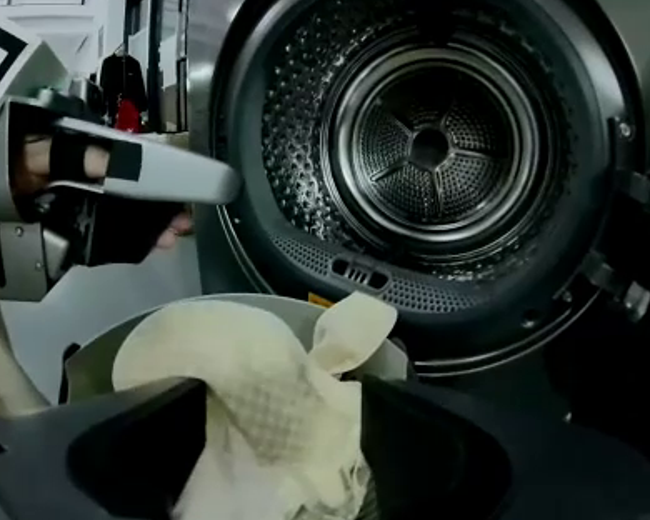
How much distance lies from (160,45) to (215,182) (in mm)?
3301

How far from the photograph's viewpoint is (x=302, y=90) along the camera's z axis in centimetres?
53.7

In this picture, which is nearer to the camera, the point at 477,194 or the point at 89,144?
the point at 89,144

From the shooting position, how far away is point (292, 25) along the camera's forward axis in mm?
222

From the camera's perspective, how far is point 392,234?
0.71 metres

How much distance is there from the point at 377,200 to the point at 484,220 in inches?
11.34

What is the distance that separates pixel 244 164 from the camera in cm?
32.6

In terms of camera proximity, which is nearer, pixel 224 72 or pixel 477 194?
pixel 224 72

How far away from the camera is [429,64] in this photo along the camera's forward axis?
1.676ft

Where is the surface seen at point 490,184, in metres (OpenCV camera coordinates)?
(0.409, -0.180, 0.564)

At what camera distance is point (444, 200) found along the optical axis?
633 millimetres

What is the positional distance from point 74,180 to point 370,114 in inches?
27.78

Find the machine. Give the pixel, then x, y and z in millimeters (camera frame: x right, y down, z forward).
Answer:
(429,144), at (271, -290, 600)

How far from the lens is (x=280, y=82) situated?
466 mm

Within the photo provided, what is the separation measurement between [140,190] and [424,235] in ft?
2.23

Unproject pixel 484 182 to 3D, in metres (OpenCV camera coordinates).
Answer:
(0.395, -0.186, 0.570)

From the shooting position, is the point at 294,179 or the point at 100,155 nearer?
the point at 100,155

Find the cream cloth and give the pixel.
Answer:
[247, 362]

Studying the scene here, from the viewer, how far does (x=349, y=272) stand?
0.33 metres
